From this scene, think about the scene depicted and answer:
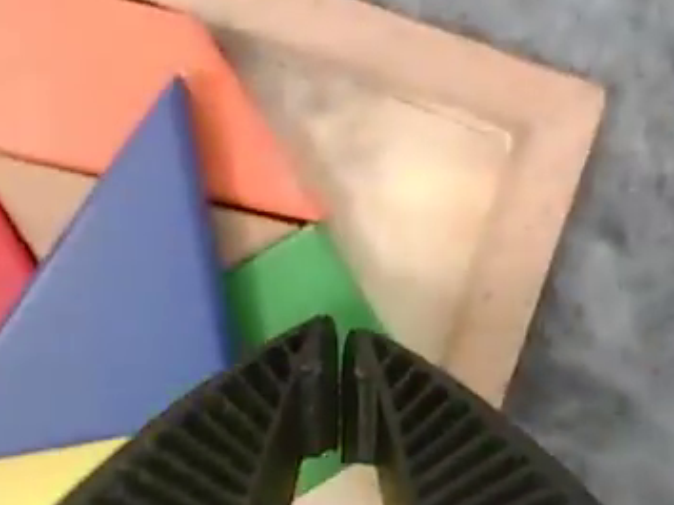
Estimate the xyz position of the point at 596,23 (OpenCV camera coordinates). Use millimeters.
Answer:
(43, -37, 138)

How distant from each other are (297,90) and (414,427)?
57 mm

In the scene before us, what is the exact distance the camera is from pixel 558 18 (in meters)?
0.138

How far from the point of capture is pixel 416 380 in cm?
11.5

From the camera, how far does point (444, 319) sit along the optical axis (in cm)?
14.3

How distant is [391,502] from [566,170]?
0.194 ft

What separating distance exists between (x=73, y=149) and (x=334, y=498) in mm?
71

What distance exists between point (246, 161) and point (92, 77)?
0.025m

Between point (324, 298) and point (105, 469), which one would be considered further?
point (324, 298)

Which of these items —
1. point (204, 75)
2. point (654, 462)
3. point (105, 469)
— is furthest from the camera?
point (654, 462)

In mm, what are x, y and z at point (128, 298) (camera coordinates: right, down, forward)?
(-30, 7, 129)

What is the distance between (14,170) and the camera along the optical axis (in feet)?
0.427

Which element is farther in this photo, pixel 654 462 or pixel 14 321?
pixel 654 462

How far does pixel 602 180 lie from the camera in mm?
143

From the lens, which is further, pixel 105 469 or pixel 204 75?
pixel 204 75

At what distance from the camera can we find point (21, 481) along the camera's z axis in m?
0.141

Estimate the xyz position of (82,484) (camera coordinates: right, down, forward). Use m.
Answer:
(-0.027, 0.024, 0.095)

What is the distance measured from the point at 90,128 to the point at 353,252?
45mm

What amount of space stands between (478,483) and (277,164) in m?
0.057

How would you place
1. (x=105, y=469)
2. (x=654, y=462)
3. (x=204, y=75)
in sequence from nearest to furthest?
(x=105, y=469), (x=204, y=75), (x=654, y=462)

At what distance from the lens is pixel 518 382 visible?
0.148 meters

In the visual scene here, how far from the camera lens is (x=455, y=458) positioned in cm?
9.8

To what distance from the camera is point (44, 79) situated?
128 mm
